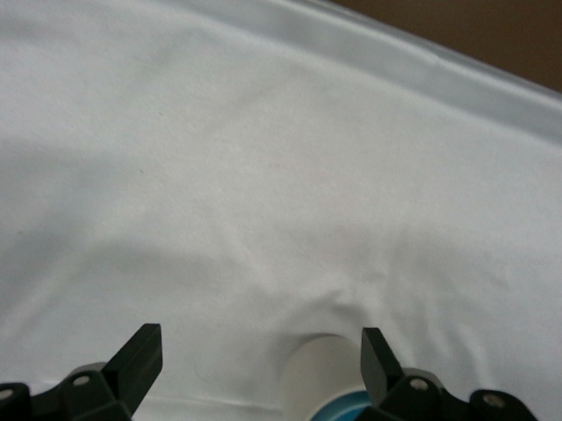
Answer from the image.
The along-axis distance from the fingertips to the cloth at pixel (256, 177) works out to 12 cm.
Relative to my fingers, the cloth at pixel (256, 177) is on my left.
